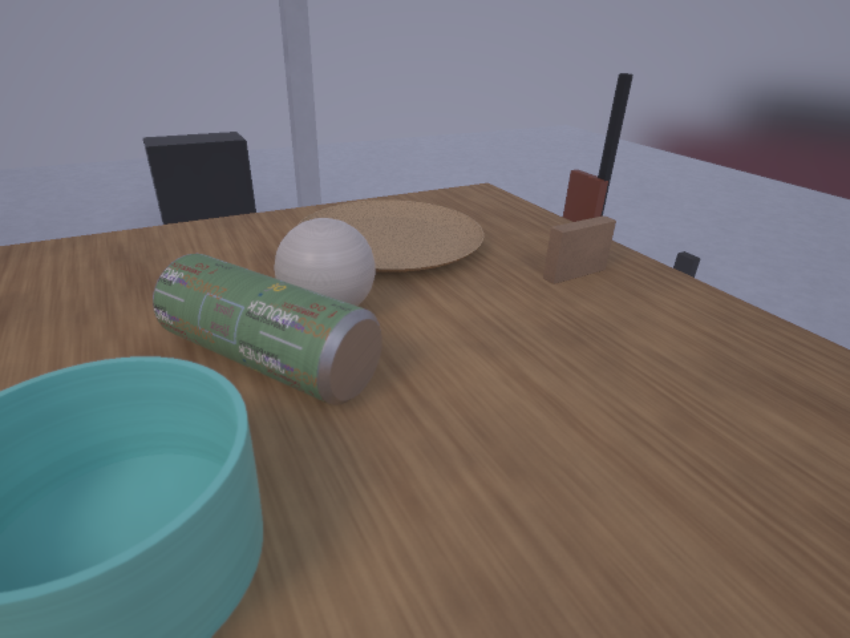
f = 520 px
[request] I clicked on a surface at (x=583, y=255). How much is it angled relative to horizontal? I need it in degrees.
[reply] 90 deg
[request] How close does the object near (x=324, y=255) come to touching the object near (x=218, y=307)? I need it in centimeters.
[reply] 0.7 centimeters
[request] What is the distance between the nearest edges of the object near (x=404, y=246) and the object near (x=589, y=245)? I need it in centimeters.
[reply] 5.9 centimeters
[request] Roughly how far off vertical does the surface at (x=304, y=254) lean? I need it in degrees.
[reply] 39 deg
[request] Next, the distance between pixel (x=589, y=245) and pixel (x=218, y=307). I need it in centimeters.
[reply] 28.4 centimeters
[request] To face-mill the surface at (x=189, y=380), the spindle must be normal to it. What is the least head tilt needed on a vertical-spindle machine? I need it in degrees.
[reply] 90 deg
